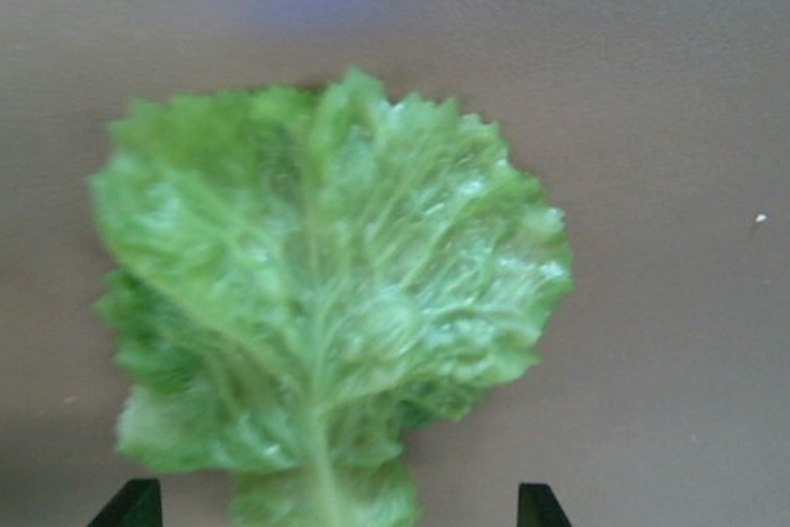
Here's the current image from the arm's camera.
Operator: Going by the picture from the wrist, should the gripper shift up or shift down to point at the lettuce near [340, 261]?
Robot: up
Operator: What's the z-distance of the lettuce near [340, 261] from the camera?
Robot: 141 millimeters
